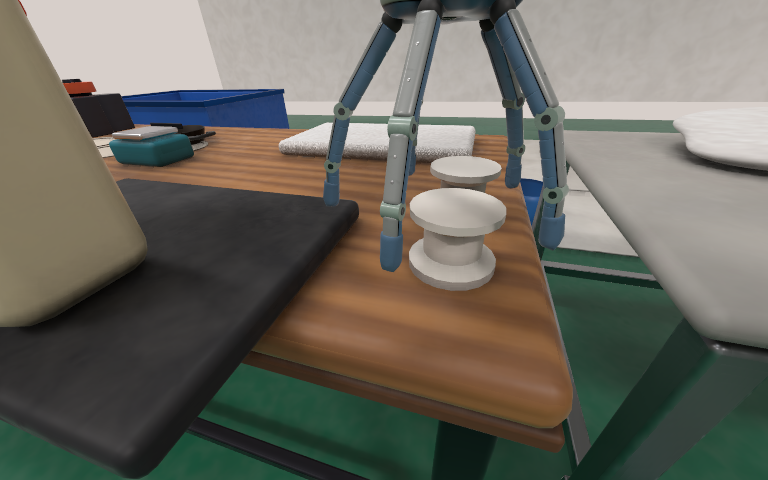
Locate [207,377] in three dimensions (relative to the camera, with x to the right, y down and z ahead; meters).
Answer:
(-0.110, 0.086, 0.182)

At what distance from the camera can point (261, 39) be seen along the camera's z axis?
8.21 metres

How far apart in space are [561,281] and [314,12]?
8969 millimetres

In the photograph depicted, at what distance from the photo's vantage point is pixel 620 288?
1386mm

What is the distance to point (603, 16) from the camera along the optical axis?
600.4 cm

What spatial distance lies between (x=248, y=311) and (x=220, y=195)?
268 mm

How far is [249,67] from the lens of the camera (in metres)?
8.72

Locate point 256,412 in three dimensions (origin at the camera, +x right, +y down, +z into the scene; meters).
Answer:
(-0.414, 0.560, 0.944)

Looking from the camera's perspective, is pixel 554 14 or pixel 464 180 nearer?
pixel 464 180

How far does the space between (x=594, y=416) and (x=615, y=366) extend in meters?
0.24

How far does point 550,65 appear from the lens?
665.4cm

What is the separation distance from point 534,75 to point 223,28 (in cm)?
1117.7

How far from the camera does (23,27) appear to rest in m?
0.18

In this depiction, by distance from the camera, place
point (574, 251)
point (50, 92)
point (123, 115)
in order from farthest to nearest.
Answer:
point (574, 251), point (123, 115), point (50, 92)

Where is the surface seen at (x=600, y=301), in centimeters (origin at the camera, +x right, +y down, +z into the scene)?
(98.1, 27.9, 131.7)

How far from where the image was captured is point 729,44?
5.70 m

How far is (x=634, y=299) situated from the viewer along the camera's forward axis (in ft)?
4.33

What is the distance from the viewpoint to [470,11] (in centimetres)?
17.6

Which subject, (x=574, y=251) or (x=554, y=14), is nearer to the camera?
(x=574, y=251)

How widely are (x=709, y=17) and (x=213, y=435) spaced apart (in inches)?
375.26

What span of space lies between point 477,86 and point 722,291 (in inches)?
323.88

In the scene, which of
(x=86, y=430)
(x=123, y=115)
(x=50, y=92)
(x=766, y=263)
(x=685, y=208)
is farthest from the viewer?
(x=123, y=115)
